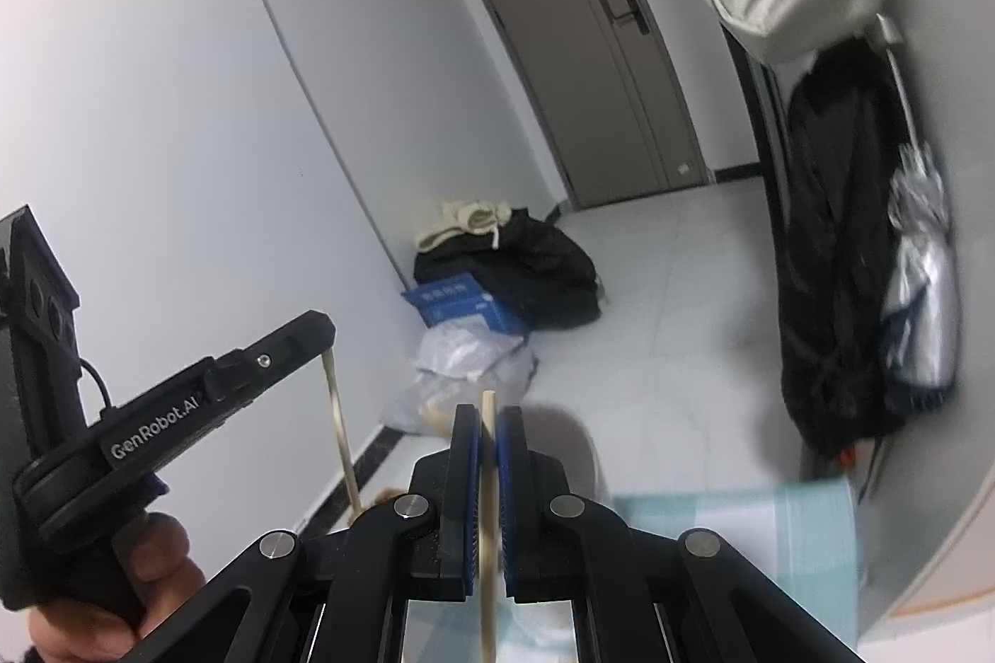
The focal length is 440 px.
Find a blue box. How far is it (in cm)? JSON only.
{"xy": [452, 298], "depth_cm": 139.6}
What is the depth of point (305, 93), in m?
1.176
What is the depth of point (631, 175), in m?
2.348
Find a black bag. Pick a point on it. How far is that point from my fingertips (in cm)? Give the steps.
Where the fingertips would meet: pixel (493, 425), depth ~ 12.9 cm
Black bag: pixel (539, 272), depth ~ 136.9 cm
Ahead = object depth - fingertip depth = 136.9 - 12.9 = 124.0 cm
Right of the fingertips ~ 15.4 cm
Down from the fingertips ~ -13.8 cm
Straight-line distance = sqrt(ahead**2 + right**2 + down**2) = sqrt(124.0**2 + 15.4**2 + (-13.8)**2) = 125.7 cm
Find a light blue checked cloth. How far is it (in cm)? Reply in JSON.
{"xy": [795, 531], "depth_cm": 25.8}
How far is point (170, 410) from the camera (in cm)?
9.3
